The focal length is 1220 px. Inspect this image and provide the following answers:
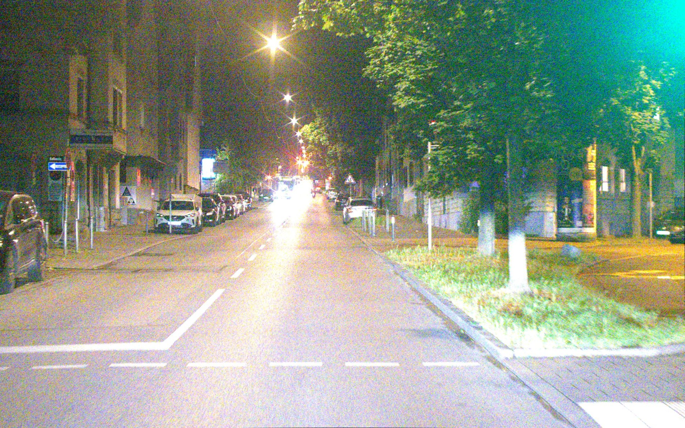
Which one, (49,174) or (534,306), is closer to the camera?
(534,306)

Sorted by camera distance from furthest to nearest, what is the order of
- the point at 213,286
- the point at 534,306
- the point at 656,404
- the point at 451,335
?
the point at 213,286 > the point at 534,306 > the point at 451,335 > the point at 656,404

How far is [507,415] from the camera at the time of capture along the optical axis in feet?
27.6

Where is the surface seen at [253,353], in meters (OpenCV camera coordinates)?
(-0.84, 1.38, 11.81)

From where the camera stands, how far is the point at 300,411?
867 cm

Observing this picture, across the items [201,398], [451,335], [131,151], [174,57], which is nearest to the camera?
[201,398]

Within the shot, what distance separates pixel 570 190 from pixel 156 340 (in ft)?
109

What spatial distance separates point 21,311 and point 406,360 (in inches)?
289

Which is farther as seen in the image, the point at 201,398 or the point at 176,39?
the point at 176,39

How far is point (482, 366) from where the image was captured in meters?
10.9

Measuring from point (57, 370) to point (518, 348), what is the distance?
4.15 meters

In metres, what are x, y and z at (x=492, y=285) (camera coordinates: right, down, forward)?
(2.29, 1.14, 18.43)

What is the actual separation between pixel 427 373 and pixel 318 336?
9.42ft

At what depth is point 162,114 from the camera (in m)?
69.6

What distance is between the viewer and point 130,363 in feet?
36.2

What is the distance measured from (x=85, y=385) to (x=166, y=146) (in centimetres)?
6074

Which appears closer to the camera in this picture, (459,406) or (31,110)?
(459,406)

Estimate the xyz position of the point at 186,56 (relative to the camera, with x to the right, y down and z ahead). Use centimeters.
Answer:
(-955, -943, 7580)

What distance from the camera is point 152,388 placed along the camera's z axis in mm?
9723

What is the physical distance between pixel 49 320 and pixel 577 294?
23.4 ft

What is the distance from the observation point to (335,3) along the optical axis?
716 inches

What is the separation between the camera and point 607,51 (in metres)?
16.5

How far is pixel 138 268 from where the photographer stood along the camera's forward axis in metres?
26.7
